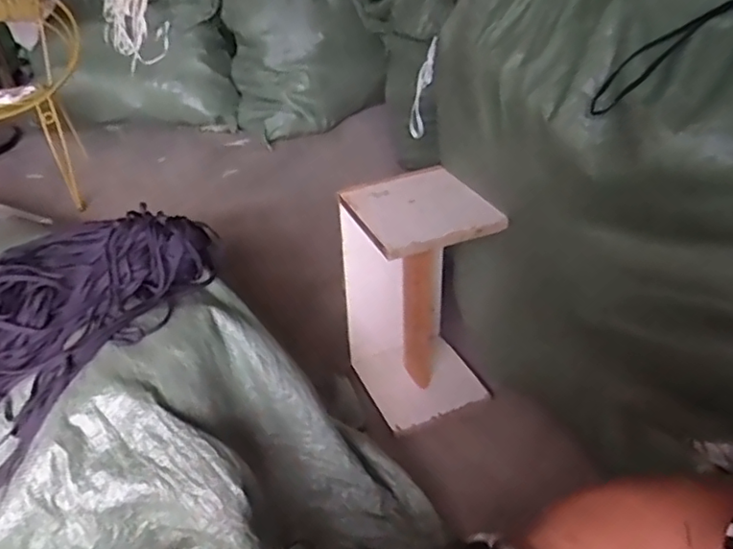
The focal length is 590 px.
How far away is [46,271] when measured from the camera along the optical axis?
81.0 centimetres

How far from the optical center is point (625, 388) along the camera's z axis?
875 millimetres

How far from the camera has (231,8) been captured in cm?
228.5

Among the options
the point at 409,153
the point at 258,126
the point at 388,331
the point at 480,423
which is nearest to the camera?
the point at 480,423

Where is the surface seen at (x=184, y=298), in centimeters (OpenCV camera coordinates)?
(-27.0, 3.6, 87.9)

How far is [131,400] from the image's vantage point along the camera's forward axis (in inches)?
28.66

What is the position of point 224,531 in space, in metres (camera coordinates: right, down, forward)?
(-0.168, 0.305, 0.703)

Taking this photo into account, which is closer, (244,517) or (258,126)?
(244,517)

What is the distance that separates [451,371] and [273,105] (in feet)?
5.017

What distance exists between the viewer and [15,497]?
2.239 ft

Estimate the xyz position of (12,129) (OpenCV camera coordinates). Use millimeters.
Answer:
(-1477, -607, 2472)

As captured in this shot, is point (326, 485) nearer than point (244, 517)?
No

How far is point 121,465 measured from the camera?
704 mm

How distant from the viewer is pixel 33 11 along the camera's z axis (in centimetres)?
199.9

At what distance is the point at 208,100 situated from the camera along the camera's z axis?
233.6 cm

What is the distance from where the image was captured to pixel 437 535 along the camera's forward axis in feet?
3.000

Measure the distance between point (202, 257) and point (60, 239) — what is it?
0.686ft

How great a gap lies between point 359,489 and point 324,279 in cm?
84.3

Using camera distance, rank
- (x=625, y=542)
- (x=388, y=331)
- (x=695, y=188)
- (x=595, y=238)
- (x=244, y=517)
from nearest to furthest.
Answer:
(x=625, y=542)
(x=695, y=188)
(x=244, y=517)
(x=595, y=238)
(x=388, y=331)

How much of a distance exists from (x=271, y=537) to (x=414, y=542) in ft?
0.728

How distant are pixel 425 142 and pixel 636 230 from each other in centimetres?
86.7

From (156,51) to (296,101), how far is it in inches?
22.50

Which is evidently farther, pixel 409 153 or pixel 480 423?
pixel 409 153
